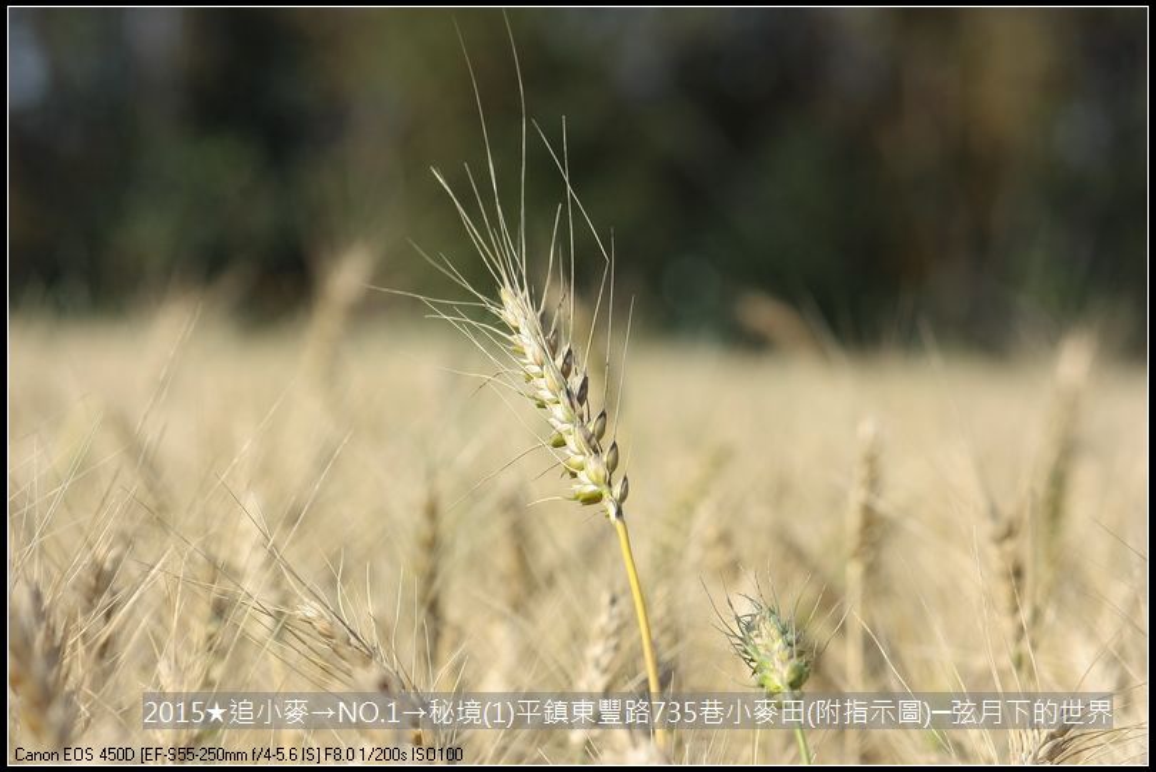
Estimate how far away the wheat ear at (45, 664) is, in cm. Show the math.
Edge pixels: (16, 584), (51, 747)
Physical span ≈ 4.5 cm
Span in pixels = √((51 - 16)² + (747 - 584)²) = 167 px
Focal length ≈ 3870 px
Depth = focal length × physical span / span in pixels = 3870 × 4.5 / 167 = 104.3 cm
